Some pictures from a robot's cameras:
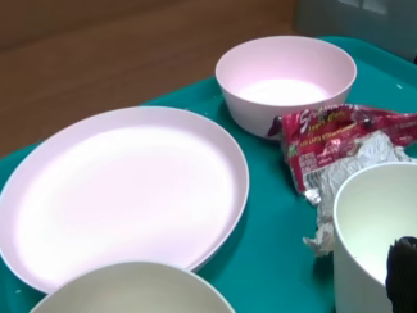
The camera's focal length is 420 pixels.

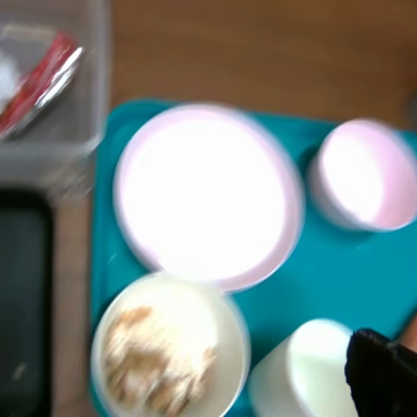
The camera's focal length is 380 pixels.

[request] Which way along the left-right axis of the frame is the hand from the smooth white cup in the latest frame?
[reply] Left.
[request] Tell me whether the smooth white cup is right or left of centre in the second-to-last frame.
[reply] Right.
